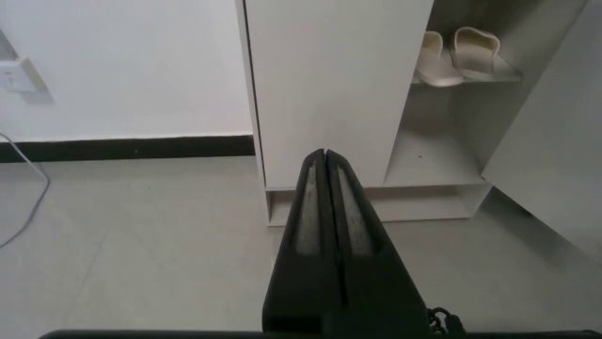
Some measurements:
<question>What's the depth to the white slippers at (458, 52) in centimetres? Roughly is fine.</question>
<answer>It's 67 centimeters away.</answer>
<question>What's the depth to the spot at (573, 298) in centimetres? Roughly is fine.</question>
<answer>It's 71 centimeters away.</answer>
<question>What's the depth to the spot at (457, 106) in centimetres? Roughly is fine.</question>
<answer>It's 89 centimeters away.</answer>
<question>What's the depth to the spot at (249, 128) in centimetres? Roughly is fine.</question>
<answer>It's 96 centimeters away.</answer>
